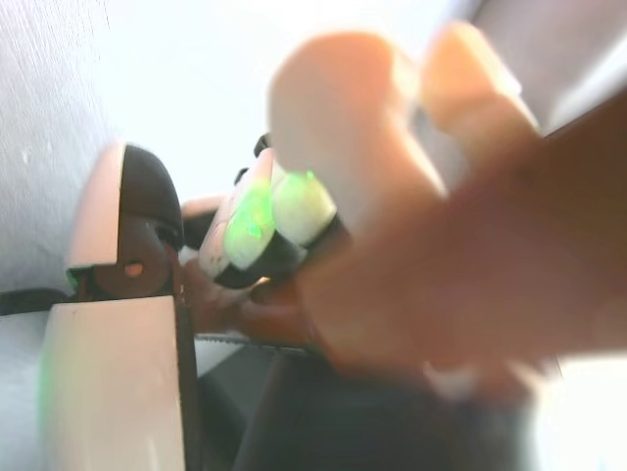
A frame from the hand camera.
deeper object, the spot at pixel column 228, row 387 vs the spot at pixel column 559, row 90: The spot at pixel column 228, row 387
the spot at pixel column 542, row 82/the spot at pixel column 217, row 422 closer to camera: The spot at pixel column 542, row 82
